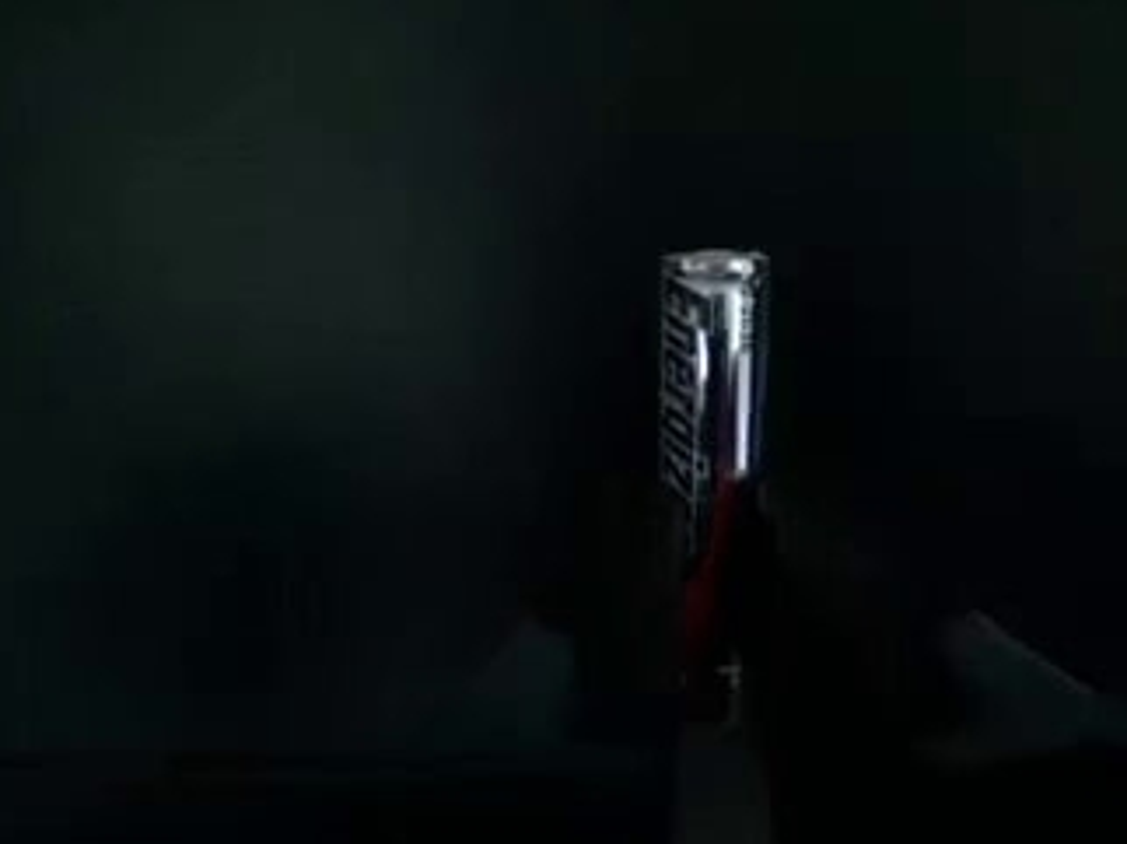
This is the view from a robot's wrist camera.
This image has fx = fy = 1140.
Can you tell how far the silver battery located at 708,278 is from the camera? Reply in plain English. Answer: From the lens, the silver battery located at 708,278 is about 0.101 m away.
